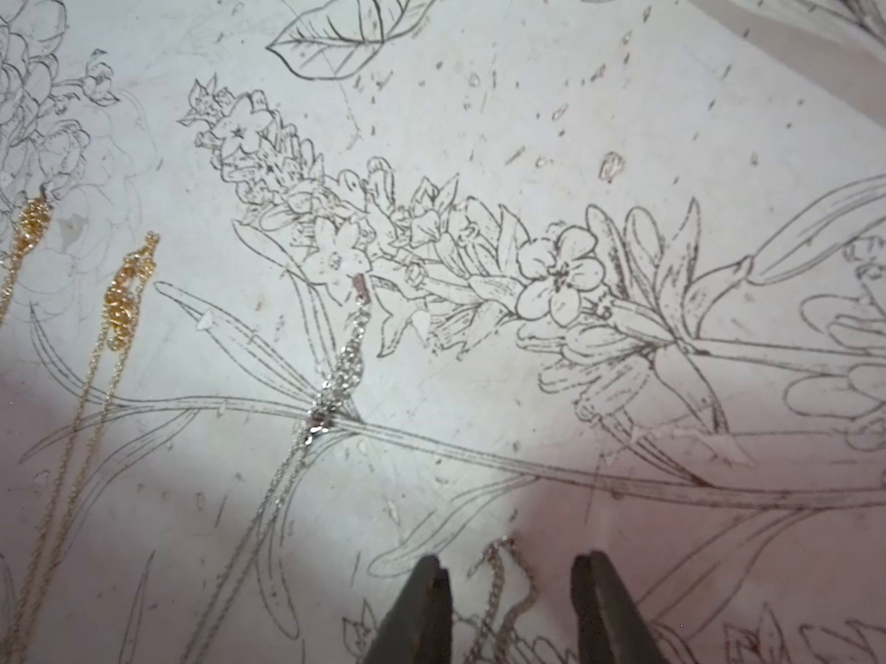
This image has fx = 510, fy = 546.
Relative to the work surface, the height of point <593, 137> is 0 mm.
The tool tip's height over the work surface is 17 mm.
